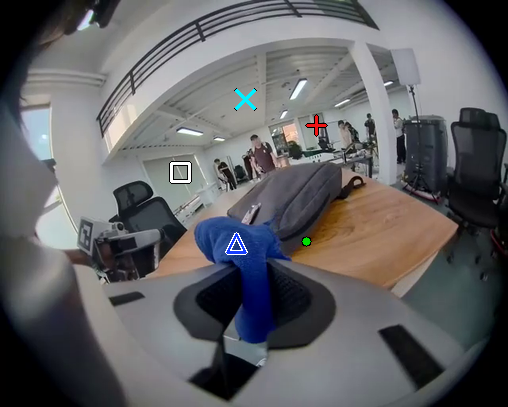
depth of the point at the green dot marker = 1 ft
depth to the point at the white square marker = 15 ft
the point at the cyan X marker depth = 9 ft
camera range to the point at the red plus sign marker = 14 ft
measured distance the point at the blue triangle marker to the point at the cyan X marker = 13 ft
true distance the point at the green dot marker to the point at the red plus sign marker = 19 ft
